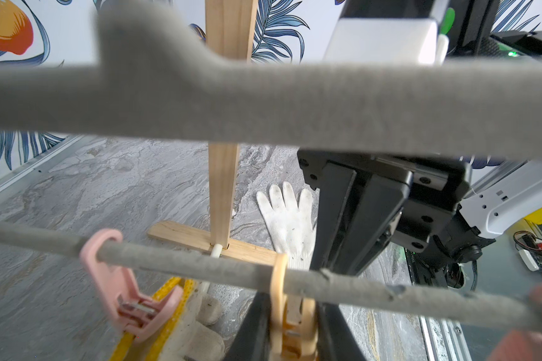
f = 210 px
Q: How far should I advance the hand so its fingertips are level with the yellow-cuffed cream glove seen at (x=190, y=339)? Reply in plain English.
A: The yellow-cuffed cream glove seen at (x=190, y=339): 3.8 inches.
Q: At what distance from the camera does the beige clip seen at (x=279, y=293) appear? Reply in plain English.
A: Approximately 3.0 inches.
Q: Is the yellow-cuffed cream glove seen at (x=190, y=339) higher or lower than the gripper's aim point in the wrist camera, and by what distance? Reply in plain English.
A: I'd say 8.5 inches down.
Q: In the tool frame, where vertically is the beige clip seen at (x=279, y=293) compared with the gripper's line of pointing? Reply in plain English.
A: That's 0.7 inches up, gripper frame.
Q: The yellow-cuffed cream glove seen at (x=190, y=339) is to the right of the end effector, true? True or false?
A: false
